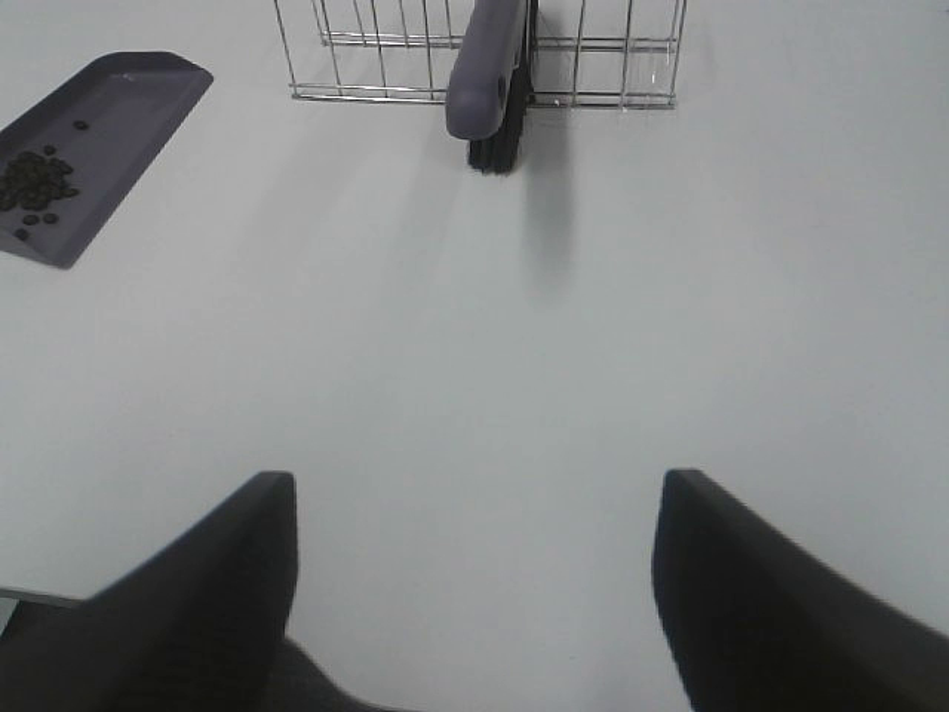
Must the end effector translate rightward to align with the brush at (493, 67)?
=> Yes.
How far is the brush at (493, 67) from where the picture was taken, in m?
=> 0.373 m.
